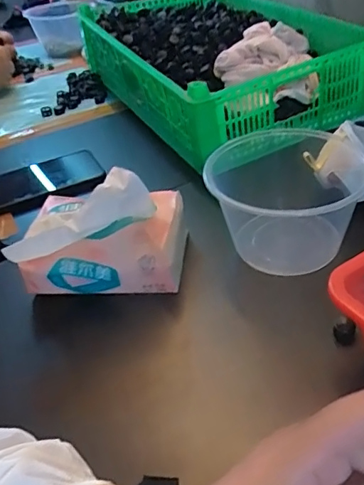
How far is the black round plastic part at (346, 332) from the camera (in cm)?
38.7
